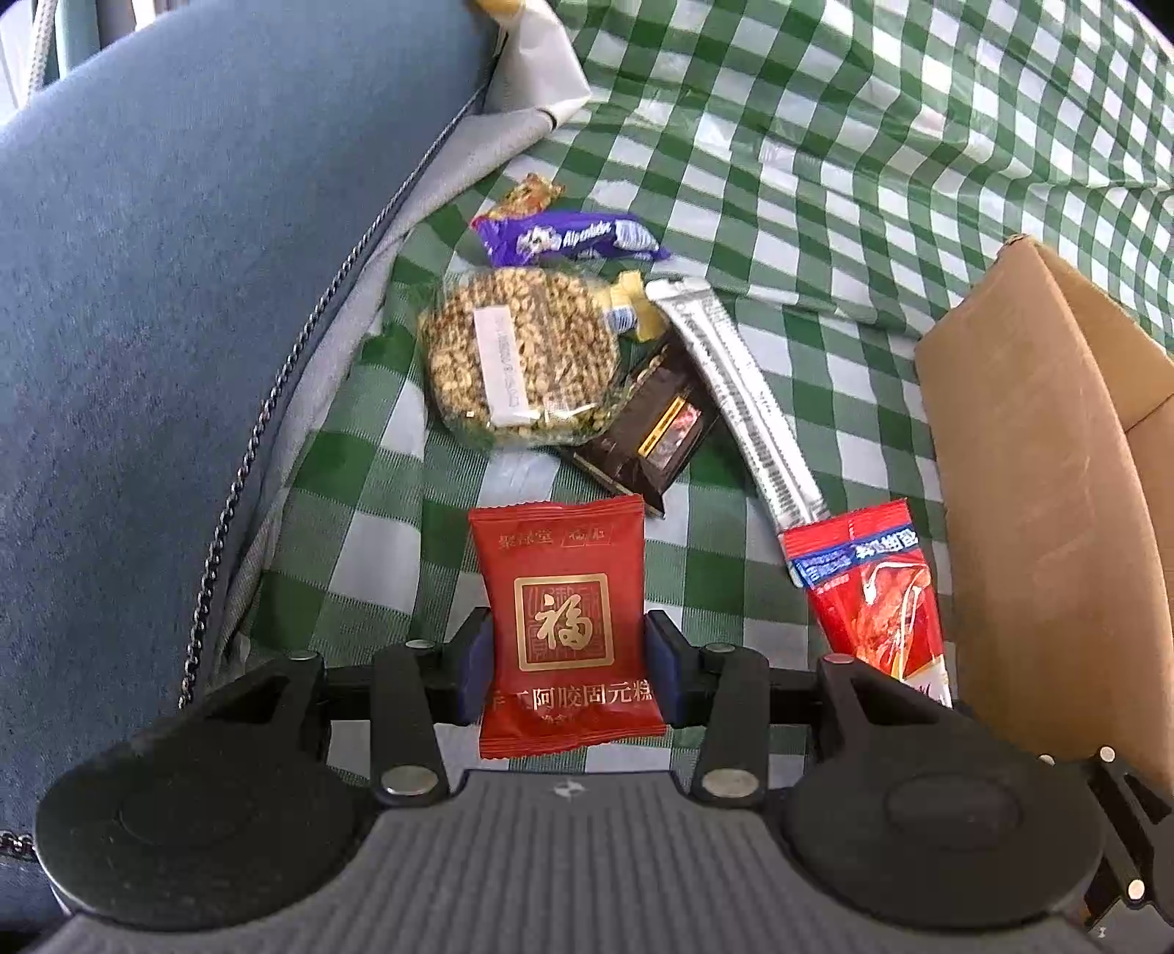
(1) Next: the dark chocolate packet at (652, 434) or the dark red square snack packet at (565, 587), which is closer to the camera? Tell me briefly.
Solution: Pretty sure it's the dark red square snack packet.
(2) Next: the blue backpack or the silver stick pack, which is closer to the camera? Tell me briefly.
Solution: Pretty sure it's the blue backpack.
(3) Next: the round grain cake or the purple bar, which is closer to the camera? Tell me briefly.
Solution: Pretty sure it's the round grain cake.
